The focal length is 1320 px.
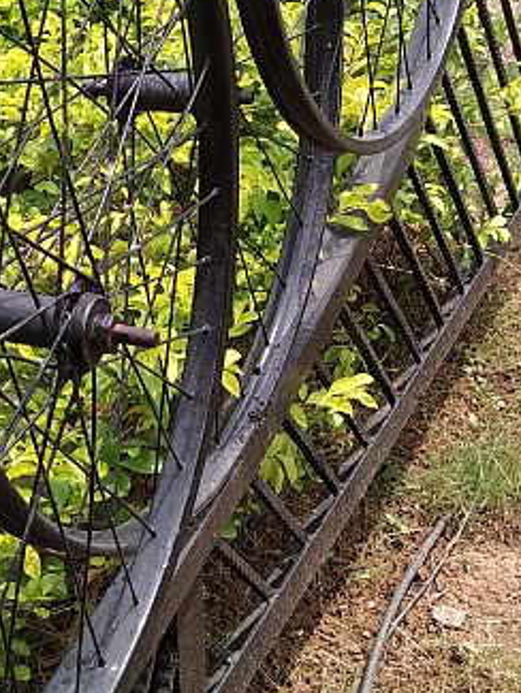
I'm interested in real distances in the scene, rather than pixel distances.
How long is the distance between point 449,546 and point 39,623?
0.99m

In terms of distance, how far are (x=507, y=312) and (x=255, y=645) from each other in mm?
1611

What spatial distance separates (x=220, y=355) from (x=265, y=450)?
0.32 meters

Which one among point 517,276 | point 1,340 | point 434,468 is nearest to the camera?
point 1,340

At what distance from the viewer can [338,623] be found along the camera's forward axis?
2558 millimetres

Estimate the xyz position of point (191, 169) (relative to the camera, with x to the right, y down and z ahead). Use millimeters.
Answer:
(-127, -323, 2389)

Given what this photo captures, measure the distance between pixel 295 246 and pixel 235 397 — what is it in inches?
10.9

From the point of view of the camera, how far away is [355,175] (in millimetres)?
2387

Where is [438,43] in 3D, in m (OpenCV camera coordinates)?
(0.34, -0.57, 2.48)

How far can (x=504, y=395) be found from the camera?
3.16 meters

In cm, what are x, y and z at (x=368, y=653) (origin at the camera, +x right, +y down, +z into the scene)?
(19, 56, 248)

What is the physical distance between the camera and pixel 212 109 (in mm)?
1615

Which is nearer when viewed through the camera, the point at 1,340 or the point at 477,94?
the point at 1,340

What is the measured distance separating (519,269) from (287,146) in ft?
4.01

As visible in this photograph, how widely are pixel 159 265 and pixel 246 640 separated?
0.59 meters

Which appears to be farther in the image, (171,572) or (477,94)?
(477,94)

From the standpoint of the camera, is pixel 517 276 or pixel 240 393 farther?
pixel 517 276

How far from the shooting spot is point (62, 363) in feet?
4.47

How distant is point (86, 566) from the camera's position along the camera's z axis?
1503 mm

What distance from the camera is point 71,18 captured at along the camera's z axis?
2.81 meters

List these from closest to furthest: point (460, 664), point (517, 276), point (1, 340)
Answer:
1. point (1, 340)
2. point (460, 664)
3. point (517, 276)

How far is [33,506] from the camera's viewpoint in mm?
1397

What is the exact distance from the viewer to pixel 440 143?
2.74 m
